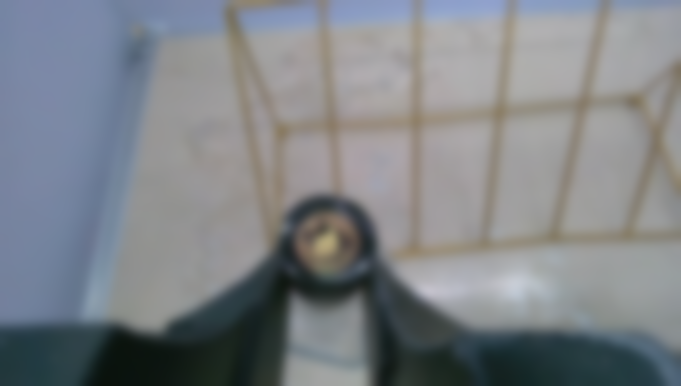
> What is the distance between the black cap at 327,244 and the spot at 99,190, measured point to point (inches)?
21.0 inches
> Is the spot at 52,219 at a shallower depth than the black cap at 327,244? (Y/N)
N
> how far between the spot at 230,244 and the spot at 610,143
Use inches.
20.8 inches
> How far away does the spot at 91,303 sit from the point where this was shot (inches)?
17.1 inches
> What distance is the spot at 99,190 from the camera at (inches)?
19.4 inches
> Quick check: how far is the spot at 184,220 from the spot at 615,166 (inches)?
22.8 inches
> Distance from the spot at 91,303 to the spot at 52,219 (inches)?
4.6 inches
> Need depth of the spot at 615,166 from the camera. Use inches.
17.9 inches
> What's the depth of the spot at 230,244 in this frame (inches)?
17.5 inches
